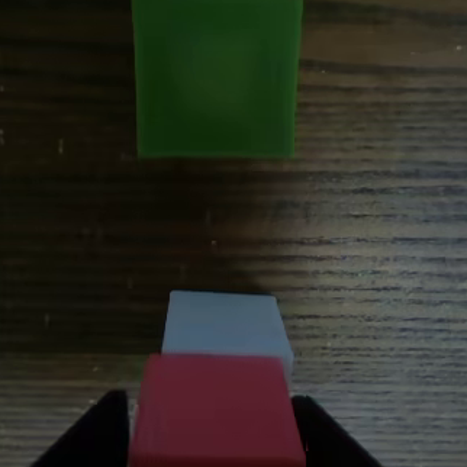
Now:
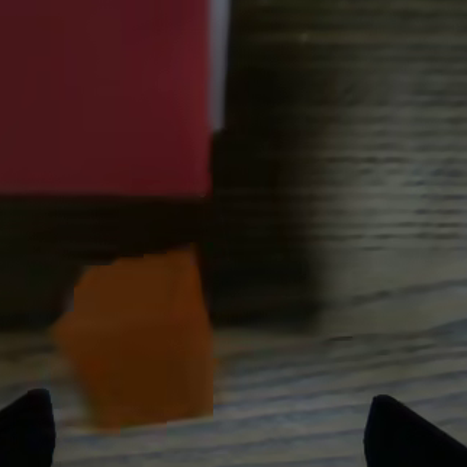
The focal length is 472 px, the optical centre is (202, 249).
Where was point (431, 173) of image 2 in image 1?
[422, 427]
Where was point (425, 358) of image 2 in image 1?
out of view
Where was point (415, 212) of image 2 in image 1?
[411, 452]
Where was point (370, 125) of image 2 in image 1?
[377, 397]
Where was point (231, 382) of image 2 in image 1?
out of view
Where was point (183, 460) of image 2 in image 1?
out of view
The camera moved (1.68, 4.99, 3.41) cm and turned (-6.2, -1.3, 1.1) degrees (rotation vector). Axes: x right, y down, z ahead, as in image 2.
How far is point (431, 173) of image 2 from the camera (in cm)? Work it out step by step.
Same point in image 1: (422, 427)
Lens distortion: small
With the camera's turn undone = (422, 427) rotated by (6.2, 1.3, -1.1) degrees = (430, 368)
Shift in y = 368 - 173 = 195 px
Pixels from centre = 368 - 249 = 119 px
Depth = (focal length * move down - pixels from centre * move ahead) / shift = (472 * 4.99 - 119 * 3.41) / 195 = (2355.28 - 405.79) / 195 = 1949.49 / 195 = 10.0 cm
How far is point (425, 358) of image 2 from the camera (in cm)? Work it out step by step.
Same point in image 1: out of view, so can't triangulate
Depth by eye ≈ 11.9 cm
